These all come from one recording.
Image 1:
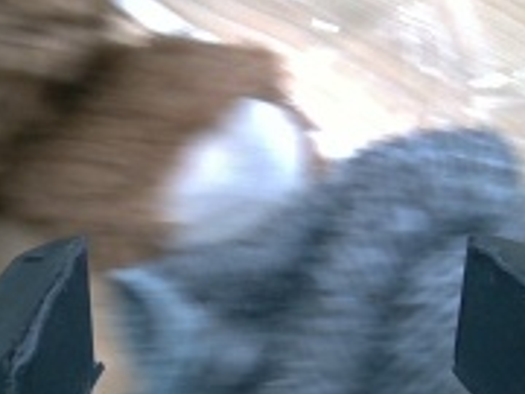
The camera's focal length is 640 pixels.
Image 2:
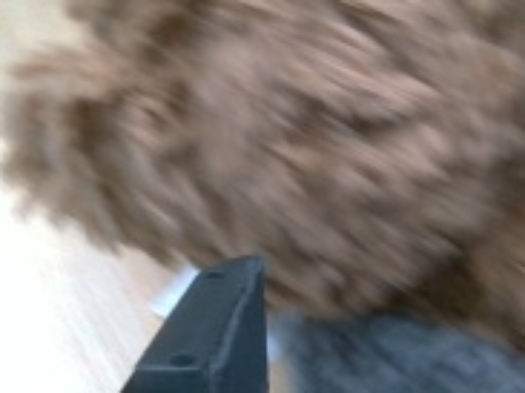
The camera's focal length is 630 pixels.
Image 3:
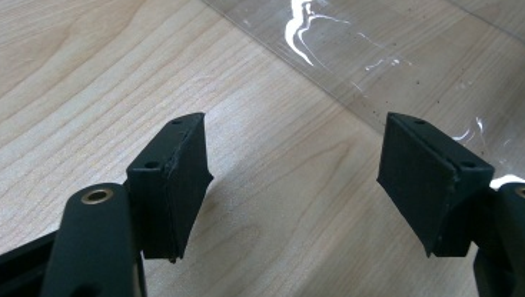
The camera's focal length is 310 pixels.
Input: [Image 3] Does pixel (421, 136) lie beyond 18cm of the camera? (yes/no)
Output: no
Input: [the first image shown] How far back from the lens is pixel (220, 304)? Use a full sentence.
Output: The estimated depth of pixel (220, 304) from the camera is 18.3cm.
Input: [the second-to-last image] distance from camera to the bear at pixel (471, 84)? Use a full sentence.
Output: The distance from the camera to the bear at pixel (471, 84) is 13.8cm.
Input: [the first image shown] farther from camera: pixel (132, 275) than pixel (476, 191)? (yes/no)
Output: no
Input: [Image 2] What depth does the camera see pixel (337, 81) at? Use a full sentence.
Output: The distance between the lens and pixel (337, 81) is 13.7cm.
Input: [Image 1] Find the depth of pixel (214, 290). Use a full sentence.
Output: The scene depth at pixel (214, 290) is 18.5cm.
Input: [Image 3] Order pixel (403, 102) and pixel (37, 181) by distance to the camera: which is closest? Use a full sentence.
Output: In the comparison between pixel (403, 102) and pixel (37, 181), the closer to the camera is pixel (37, 181).
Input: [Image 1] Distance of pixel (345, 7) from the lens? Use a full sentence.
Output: From the lens, pixel (345, 7) is about 27.6cm away.
